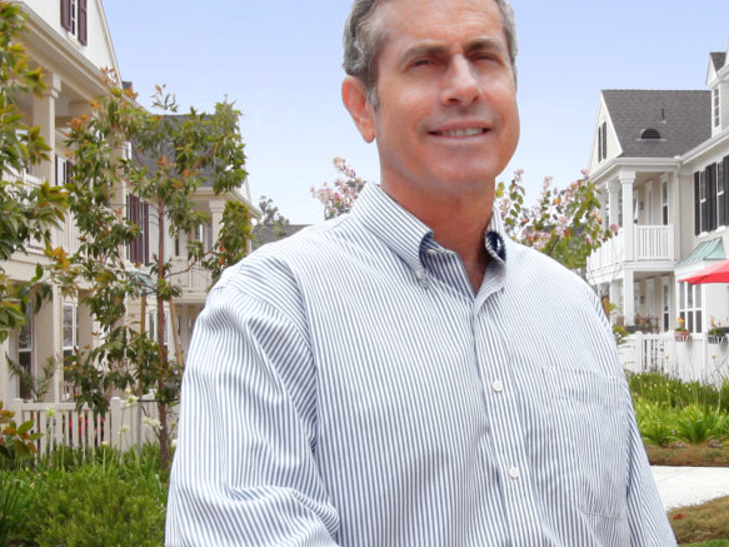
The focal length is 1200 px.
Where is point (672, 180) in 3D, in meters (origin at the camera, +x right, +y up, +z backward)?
(8.97, 2.68, -34.43)

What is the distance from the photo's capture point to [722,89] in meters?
31.2

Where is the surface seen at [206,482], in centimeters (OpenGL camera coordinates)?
(-18, -24, -138)

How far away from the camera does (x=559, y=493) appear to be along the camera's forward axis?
158 centimetres

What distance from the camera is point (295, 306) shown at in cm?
158

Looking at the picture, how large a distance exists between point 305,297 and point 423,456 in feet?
0.87

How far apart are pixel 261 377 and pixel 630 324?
103 ft

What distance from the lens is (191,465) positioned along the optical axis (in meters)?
1.41

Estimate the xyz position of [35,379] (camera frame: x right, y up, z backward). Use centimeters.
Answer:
(-475, -157, -1785)

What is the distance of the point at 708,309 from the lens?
29000 millimetres

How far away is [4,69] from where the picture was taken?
7.91 m

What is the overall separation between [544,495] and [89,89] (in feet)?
67.1

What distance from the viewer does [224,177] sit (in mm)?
12972

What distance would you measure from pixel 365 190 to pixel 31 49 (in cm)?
1734

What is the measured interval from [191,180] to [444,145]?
37.1 ft

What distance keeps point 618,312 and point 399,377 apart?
3430cm

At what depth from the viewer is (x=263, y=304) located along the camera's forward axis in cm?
155

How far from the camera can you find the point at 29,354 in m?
20.0
